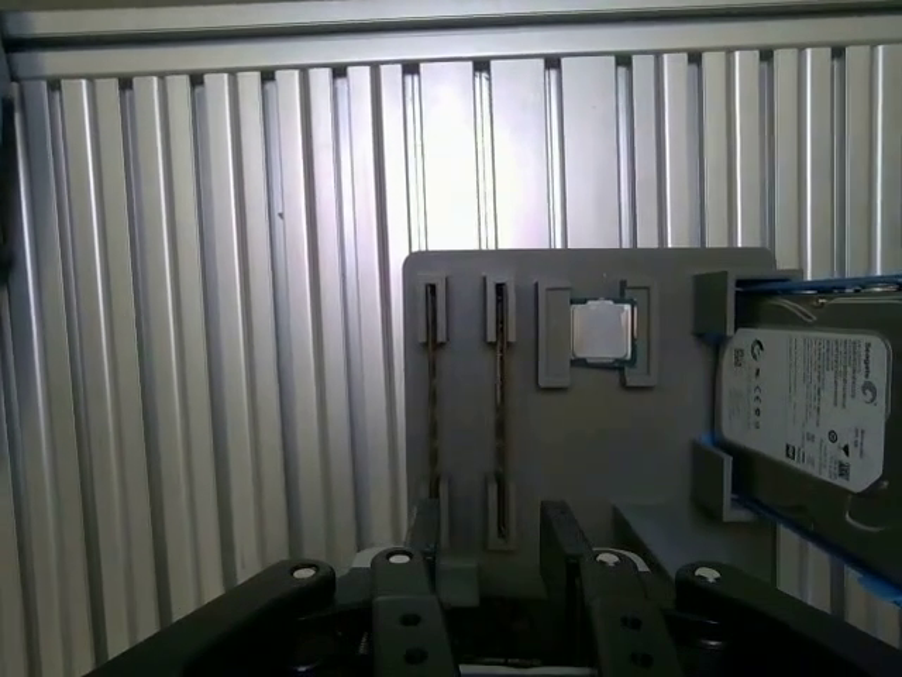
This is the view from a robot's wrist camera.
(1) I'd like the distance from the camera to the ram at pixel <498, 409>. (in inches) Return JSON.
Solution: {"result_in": 12.1}
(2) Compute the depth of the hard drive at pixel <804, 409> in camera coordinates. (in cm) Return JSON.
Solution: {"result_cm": 22.9}
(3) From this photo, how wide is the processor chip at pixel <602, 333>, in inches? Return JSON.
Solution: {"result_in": 1.3}
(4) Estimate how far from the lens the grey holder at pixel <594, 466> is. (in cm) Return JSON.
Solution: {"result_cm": 31.1}
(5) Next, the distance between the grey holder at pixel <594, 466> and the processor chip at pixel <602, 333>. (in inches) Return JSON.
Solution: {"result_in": 2.9}
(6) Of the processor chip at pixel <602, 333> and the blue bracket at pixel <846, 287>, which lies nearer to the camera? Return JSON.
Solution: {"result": "blue bracket"}
